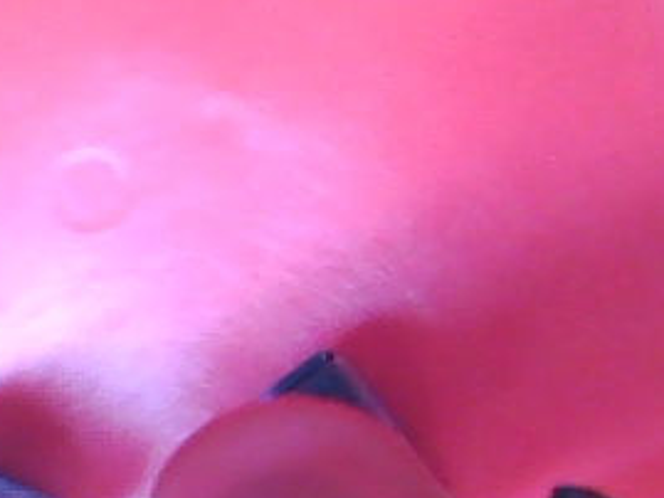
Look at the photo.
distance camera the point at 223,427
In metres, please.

0.145m

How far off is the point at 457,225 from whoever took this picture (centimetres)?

21.9cm

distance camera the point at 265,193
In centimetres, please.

22.0cm

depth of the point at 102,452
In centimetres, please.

22.1cm

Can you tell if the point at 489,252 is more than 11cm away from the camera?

yes

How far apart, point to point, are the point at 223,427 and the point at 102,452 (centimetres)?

8.3cm

